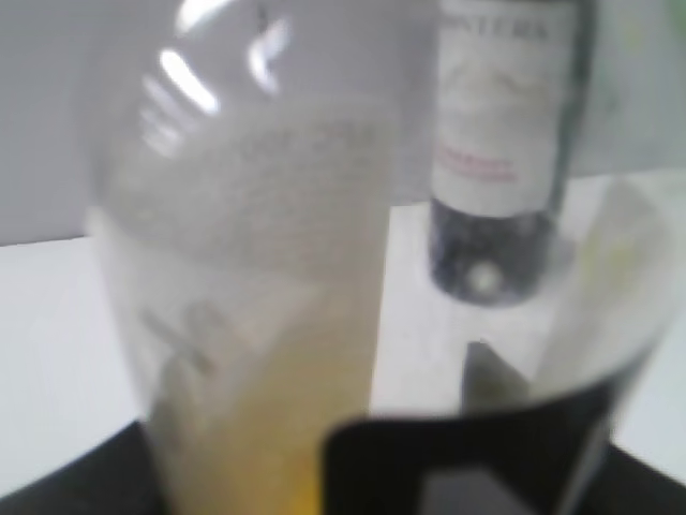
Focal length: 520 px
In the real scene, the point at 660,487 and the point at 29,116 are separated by 331 millimetres, point to point.
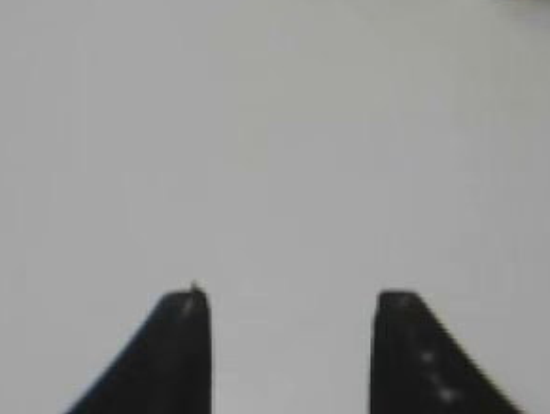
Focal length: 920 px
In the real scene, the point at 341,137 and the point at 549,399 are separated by 129 millimetres, point to point.
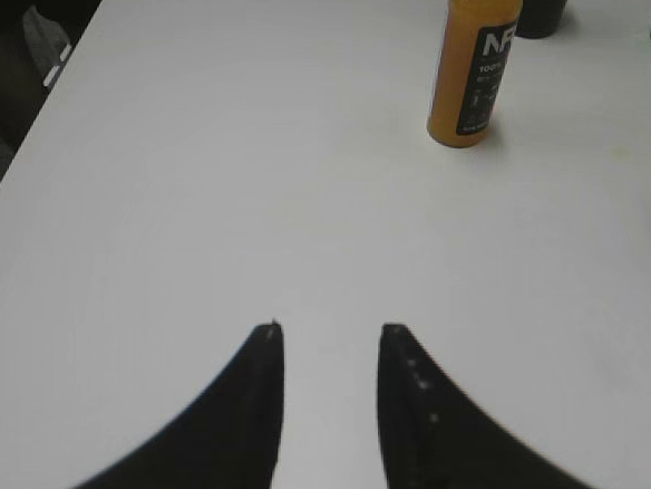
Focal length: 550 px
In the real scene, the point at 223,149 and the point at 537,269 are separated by 254 millimetres, point to point.
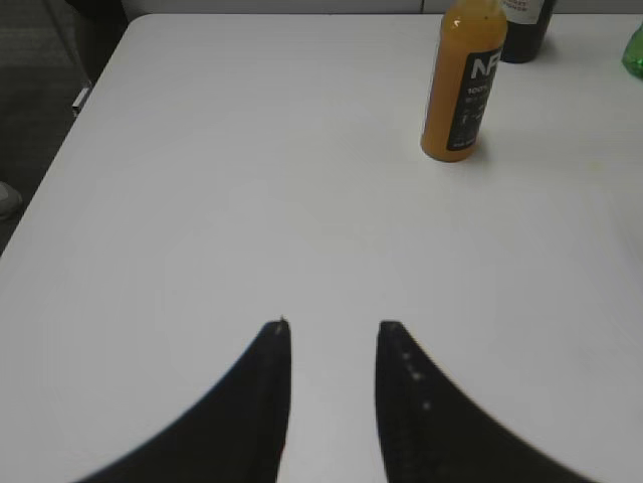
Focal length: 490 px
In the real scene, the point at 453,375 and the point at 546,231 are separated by 142 millimetres, point to point.
